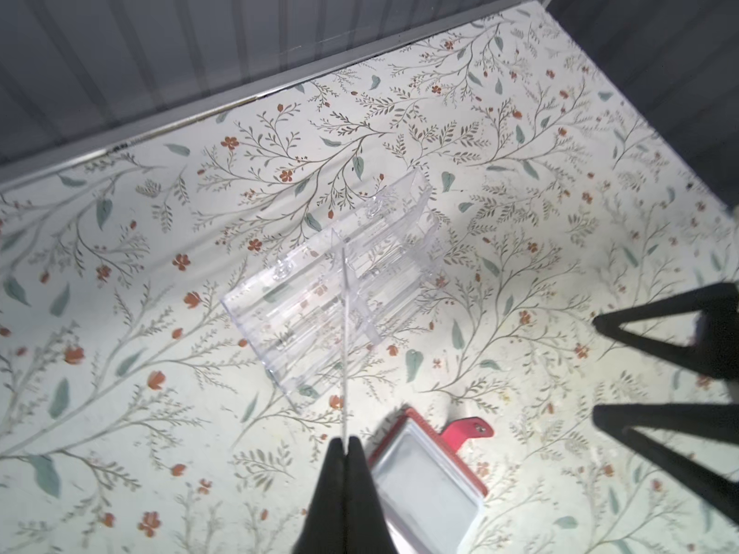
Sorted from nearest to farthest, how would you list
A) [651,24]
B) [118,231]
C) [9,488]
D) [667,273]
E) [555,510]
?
[9,488] → [118,231] → [555,510] → [667,273] → [651,24]

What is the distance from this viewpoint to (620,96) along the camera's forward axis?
554 mm

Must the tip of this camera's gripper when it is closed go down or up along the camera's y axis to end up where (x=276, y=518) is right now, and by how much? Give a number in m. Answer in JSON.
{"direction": "down", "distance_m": 0.145}

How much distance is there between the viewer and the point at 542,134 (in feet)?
1.587

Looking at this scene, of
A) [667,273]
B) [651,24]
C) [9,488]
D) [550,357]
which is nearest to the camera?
[9,488]

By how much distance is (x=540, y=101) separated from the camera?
1.656 ft

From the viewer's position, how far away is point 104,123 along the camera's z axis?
334 millimetres

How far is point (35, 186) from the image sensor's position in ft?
0.939

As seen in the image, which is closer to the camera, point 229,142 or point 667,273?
point 229,142

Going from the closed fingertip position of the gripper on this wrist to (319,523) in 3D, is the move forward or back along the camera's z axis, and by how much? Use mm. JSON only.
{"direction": "back", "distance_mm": 32}

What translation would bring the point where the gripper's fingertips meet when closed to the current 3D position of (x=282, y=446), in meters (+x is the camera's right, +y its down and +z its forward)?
(-0.072, 0.096, 0.185)

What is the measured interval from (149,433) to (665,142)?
848 mm

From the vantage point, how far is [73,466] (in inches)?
9.23

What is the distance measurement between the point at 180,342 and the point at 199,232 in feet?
0.355

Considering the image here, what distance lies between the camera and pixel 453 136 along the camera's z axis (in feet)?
1.446

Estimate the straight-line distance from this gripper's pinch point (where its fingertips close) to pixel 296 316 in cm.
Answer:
23.2

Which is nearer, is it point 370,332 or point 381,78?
point 370,332

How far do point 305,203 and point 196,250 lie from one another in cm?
12.8

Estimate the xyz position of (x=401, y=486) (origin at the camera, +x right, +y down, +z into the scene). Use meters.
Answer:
(0.027, 0.171, 0.276)

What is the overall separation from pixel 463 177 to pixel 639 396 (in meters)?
0.316

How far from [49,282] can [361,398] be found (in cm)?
31.4

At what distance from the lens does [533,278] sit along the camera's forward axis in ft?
1.324

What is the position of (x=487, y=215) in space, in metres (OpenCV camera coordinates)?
(0.149, -0.074, 0.416)

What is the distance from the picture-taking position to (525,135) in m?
0.476

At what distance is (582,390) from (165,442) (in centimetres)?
43.2

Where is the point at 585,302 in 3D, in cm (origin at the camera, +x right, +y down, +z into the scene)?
(26.5, 2.9, 41.2)
